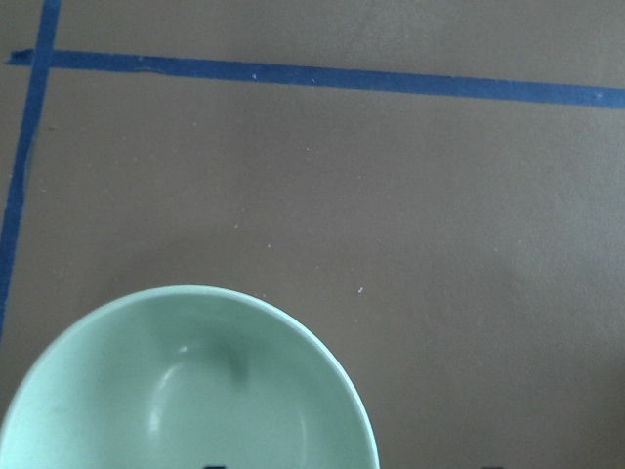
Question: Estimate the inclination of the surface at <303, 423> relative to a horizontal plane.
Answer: 17°

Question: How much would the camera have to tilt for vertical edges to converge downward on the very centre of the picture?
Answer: 7°

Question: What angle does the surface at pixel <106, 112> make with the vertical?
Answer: 90°

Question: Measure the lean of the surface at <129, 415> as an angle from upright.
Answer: 52°

